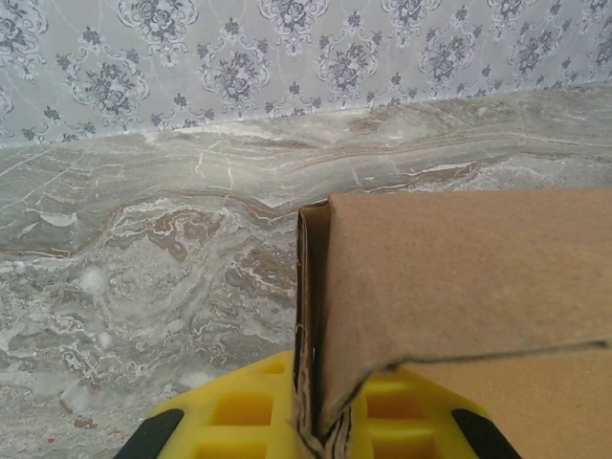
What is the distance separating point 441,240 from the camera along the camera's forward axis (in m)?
0.068

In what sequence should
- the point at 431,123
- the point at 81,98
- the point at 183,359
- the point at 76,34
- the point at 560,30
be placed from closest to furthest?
the point at 183,359, the point at 76,34, the point at 81,98, the point at 431,123, the point at 560,30

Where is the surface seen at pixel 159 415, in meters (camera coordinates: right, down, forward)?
(-0.025, 0.031, 0.061)

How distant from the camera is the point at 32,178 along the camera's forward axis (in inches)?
12.13

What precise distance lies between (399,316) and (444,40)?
424mm

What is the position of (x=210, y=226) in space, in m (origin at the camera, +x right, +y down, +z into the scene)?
(-0.075, -0.003, 0.281)

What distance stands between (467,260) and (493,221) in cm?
1.5

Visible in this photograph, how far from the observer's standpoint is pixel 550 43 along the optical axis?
43.4 centimetres

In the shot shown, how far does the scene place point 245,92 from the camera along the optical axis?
0.380 m

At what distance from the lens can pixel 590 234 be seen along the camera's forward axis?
6.9 cm

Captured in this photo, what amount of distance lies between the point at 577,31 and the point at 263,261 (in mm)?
459

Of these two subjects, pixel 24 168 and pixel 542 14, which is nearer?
pixel 24 168

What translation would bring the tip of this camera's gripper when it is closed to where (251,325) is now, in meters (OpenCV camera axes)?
(-0.037, 0.023, 0.137)

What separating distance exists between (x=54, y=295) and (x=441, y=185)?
11.82 inches

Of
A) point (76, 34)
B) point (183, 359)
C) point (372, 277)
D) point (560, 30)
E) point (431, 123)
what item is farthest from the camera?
point (560, 30)

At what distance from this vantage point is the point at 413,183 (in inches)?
12.72

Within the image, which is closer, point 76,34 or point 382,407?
point 382,407

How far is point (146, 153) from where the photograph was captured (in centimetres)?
33.5

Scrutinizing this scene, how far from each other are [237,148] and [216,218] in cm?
8.8

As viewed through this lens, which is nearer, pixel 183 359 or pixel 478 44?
pixel 183 359

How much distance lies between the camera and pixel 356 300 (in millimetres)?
61

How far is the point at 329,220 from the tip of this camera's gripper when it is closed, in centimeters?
3.9

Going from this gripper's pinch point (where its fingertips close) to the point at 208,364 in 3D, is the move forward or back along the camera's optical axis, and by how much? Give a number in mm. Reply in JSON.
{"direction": "forward", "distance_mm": 120}

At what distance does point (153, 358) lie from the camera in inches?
8.41

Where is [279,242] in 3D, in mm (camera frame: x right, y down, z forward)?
(-23, 9, 274)

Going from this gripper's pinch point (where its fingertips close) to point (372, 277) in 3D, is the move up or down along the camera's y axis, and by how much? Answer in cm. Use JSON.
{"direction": "up", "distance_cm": 2.7}

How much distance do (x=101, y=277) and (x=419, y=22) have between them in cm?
36.8
